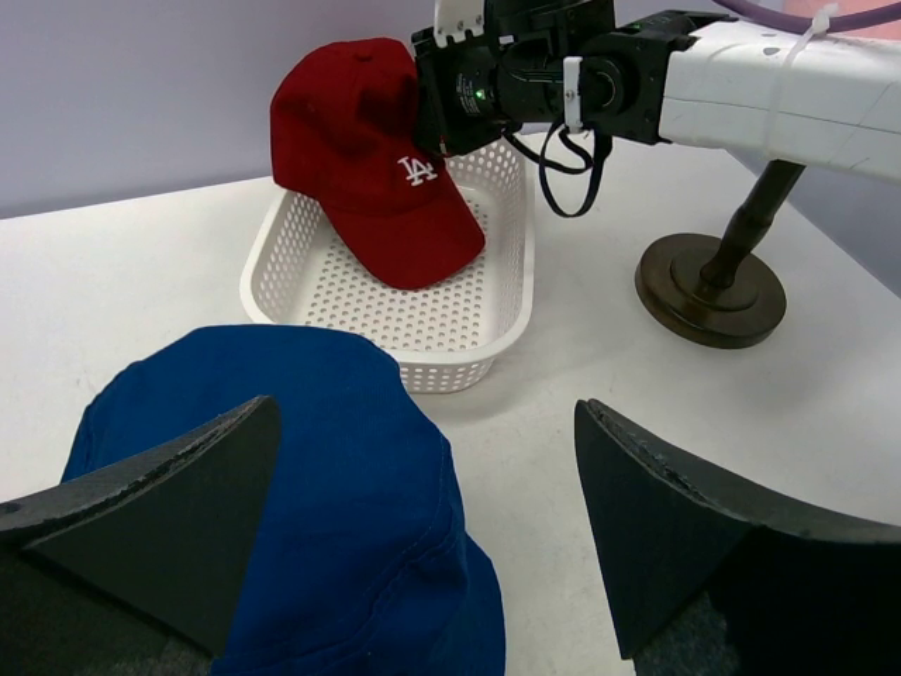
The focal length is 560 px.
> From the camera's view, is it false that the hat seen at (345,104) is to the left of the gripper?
no
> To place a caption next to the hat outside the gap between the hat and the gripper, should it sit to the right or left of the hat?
left
